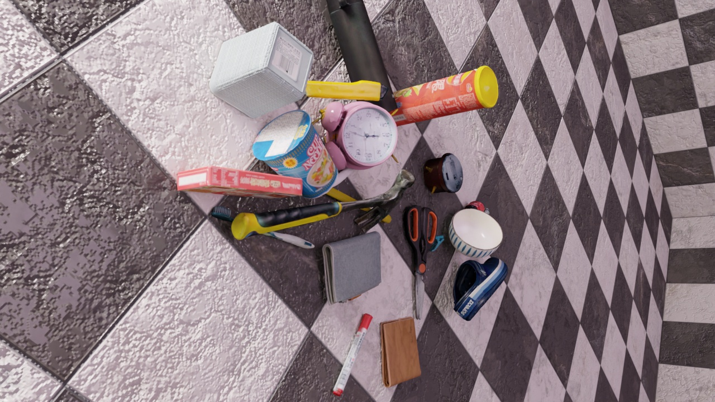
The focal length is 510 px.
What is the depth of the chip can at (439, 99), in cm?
94.3
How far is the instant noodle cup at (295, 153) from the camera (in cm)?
76.4
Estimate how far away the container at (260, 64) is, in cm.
70.8
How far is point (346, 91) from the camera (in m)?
0.844
